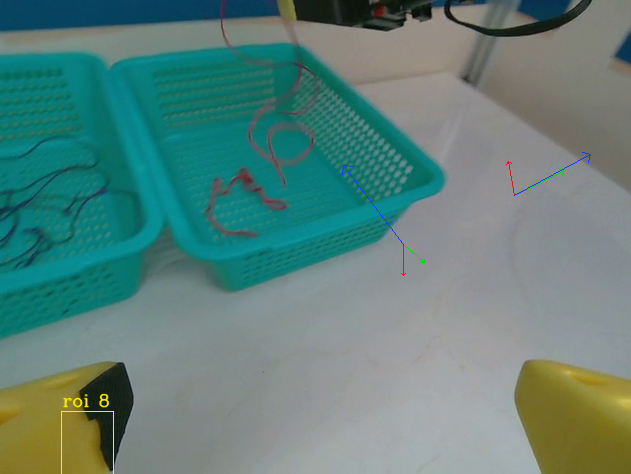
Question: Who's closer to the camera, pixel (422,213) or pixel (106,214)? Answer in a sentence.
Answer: Depth-wise, of pixel (422,213) and pixel (106,214), the nearer is pixel (106,214).

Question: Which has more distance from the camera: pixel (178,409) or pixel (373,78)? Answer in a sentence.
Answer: Of pixel (373,78) and pixel (178,409), the more remote from the camera is pixel (373,78).

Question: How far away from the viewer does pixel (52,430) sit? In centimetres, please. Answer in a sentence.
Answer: The z-distance from the camera to pixel (52,430) is 7.0 centimetres.

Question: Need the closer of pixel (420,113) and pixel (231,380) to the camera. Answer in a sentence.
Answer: Of pixel (420,113) and pixel (231,380), the shallower in depth is pixel (231,380).

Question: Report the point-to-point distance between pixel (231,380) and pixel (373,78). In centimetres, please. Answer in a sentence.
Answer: The distance separating pixel (231,380) and pixel (373,78) is roughly 61.4 centimetres.

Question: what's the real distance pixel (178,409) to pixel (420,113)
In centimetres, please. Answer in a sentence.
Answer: Measured in 3D, the distance from pixel (178,409) to pixel (420,113) is 58.9 centimetres.

